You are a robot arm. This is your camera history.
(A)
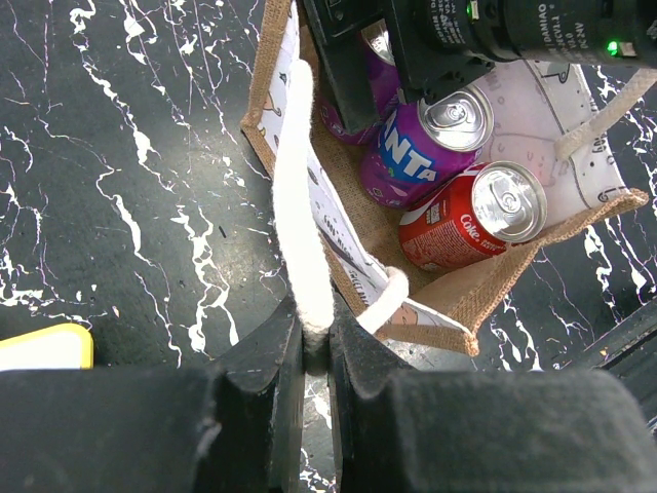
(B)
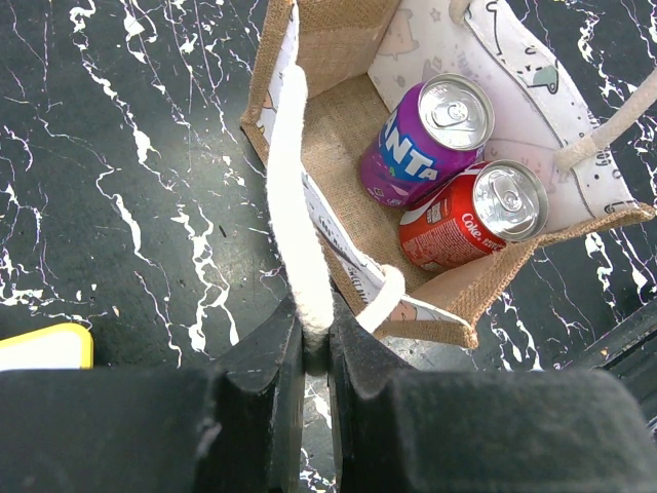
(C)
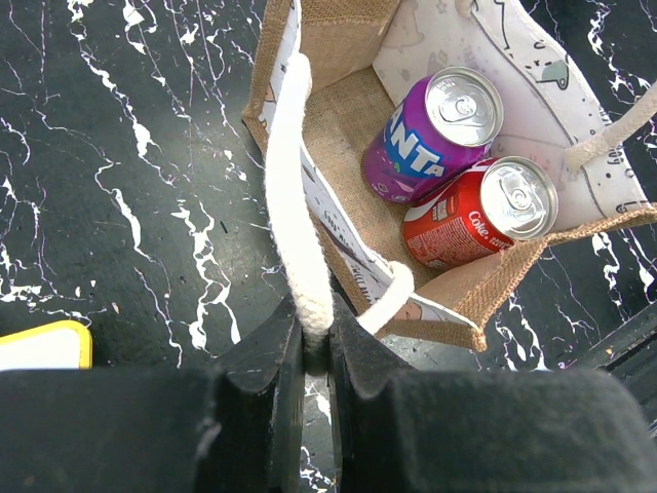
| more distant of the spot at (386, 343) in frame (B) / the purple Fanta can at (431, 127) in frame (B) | The spot at (386, 343) in frame (B). |
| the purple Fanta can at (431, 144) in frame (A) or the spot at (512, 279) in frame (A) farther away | The purple Fanta can at (431, 144) in frame (A). |
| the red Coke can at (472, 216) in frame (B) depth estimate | 0.248 m. |
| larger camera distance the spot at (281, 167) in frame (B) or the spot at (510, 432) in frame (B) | The spot at (281, 167) in frame (B). |
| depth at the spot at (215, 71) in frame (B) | 0.350 m. |
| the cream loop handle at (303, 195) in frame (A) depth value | 0.106 m. |
